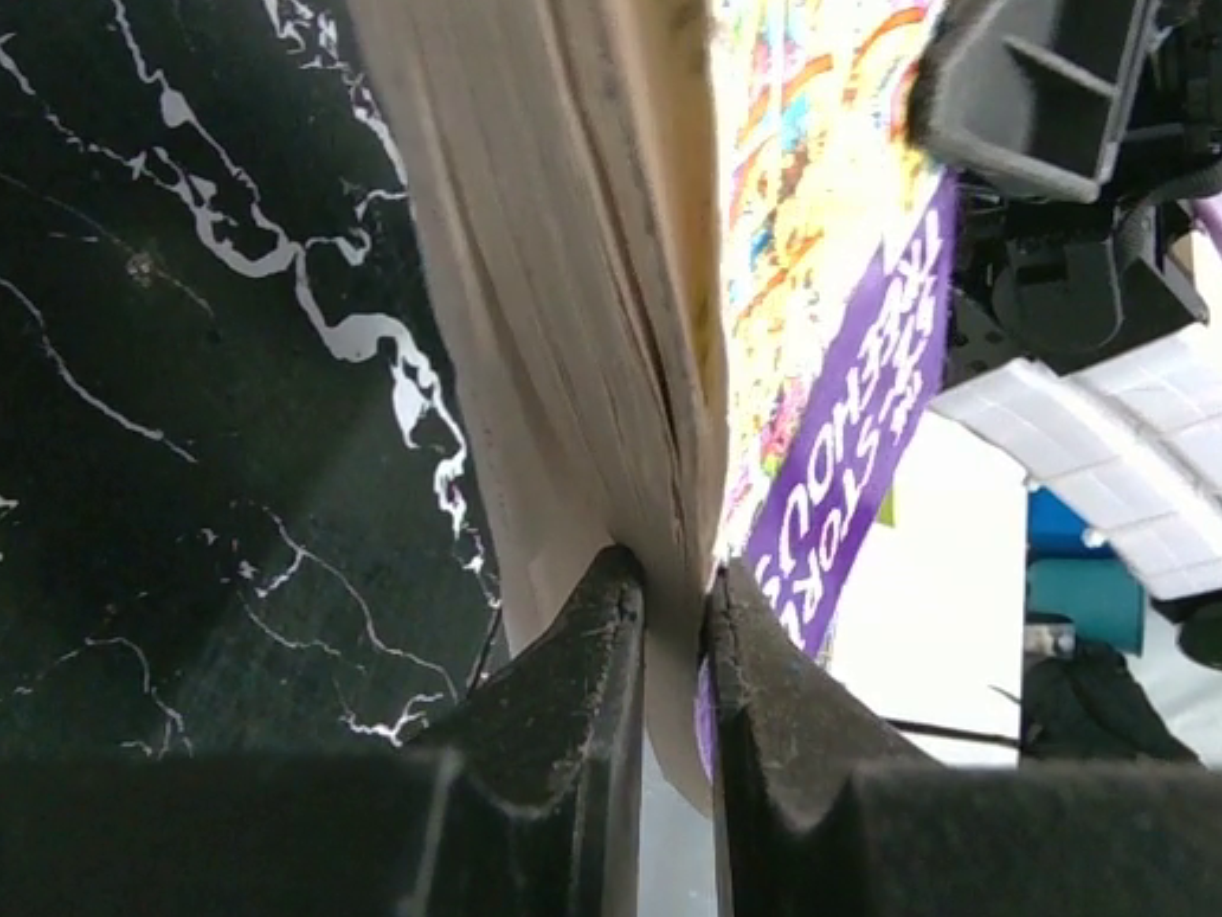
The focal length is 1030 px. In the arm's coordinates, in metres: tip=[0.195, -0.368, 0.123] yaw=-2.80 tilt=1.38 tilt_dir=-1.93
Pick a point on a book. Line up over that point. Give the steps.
Book: at (645, 29)
Spot straight below the gripper: (96, 536)
Gap right in the image ≈ -0.043 m (measured in the arm's xy plane; from this camera angle, the point appears right of the landing spot)
Gap up in the image ≈ 0.061 m
Image right, in the arm's axes = (cos(yaw), sin(yaw)) = (cos(-2.80), sin(-2.80)) = (-0.942, -0.335)
Image up, in the arm's axes = (-sin(yaw), cos(yaw)) = (0.335, -0.942)
Move = gap right × image right + gap up × image up = -0.043 × (-0.942, -0.335) + 0.061 × (0.335, -0.942) = (0.061, -0.043) m
Goal = tip + move = (0.195, -0.368) + (0.061, -0.043) = (0.256, -0.411) m
Distance to move = √(0.061² + (-0.043)²) = 0.075 m
Lined up before the move (within 0.02 m)? 0.075 ≥ 0.02, so no
